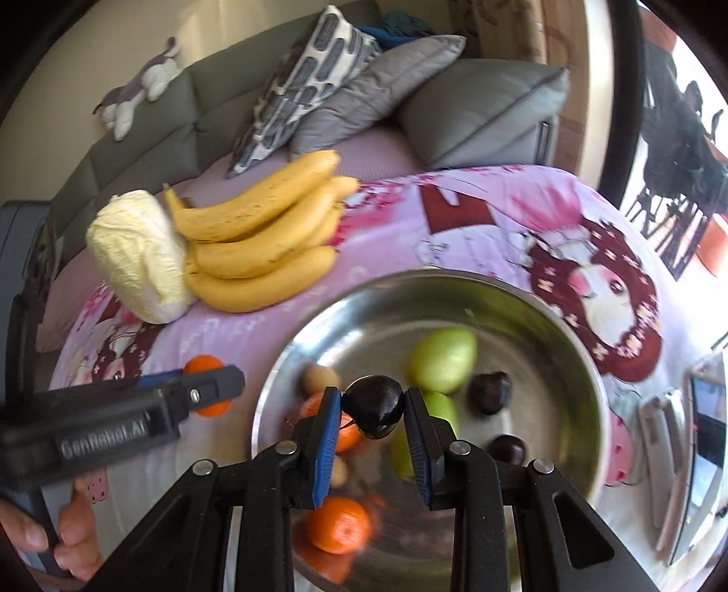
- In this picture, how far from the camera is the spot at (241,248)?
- around 24.1 centimeters
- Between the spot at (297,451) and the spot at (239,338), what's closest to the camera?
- the spot at (297,451)
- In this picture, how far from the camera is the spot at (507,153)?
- around 36.8 centimeters
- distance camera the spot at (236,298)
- around 26.2 centimeters
